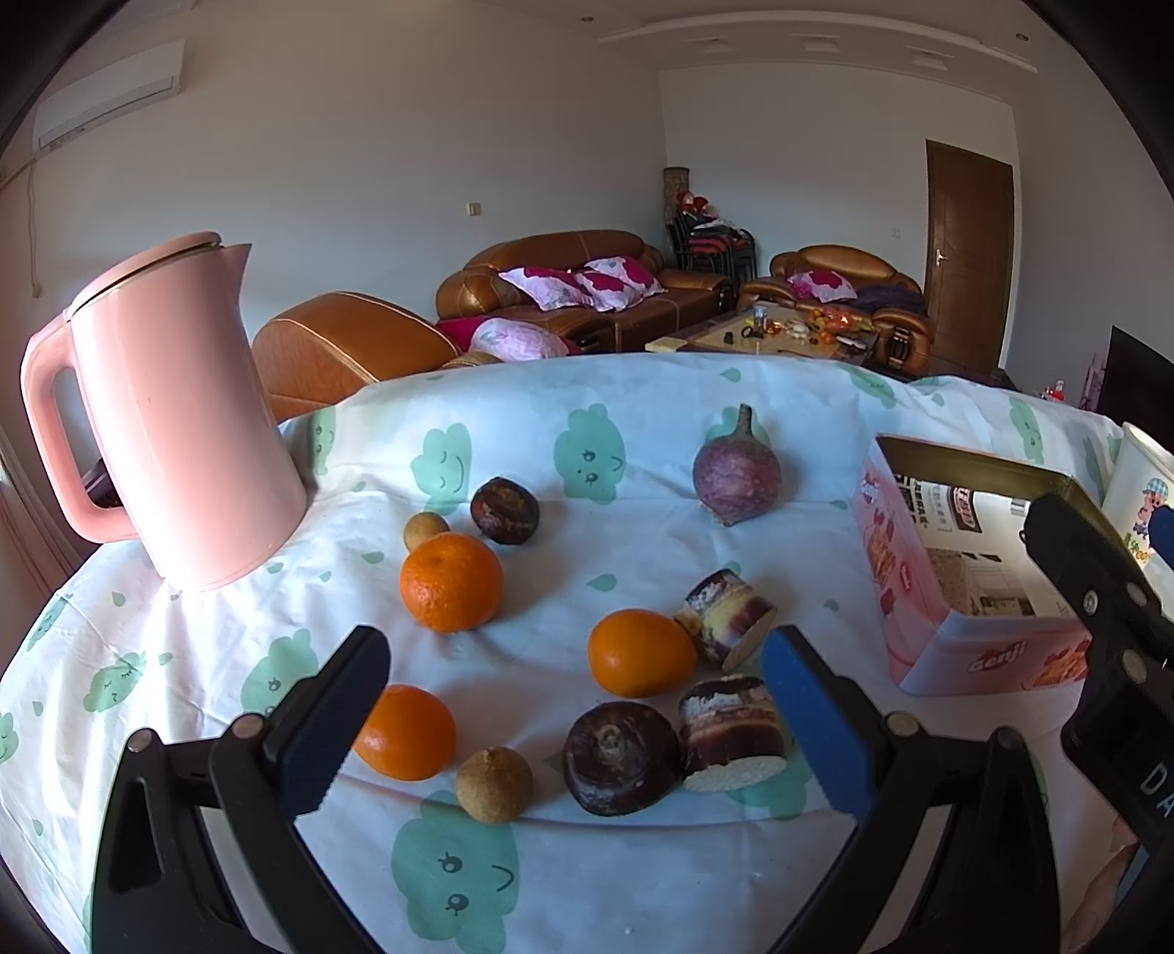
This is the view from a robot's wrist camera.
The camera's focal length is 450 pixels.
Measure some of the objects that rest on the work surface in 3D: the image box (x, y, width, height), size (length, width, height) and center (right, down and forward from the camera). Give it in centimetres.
1. orange fruit: [399, 532, 104, 101], [3.9, 3.7, 3.2], [-5.8, 5.1, 18.6] cm

